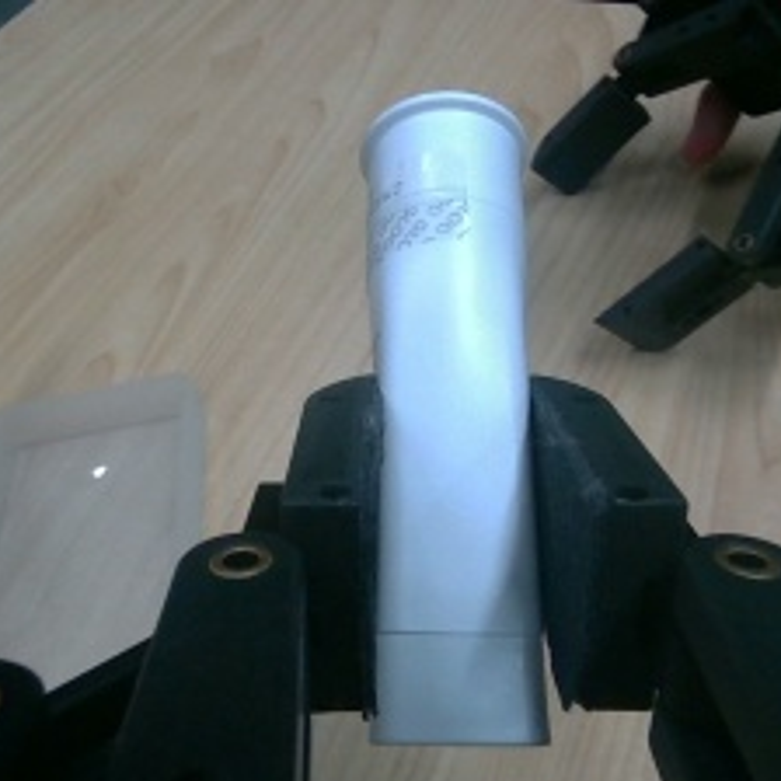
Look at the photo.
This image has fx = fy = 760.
Question: What's the actual width across the white tube (mm)? Roughly is fine.
Answer: 19 mm or so.

Question: Estimate the camera's range to the white tube. Use mm. Roughly is fine.
Answer: Roughly 98 mm.

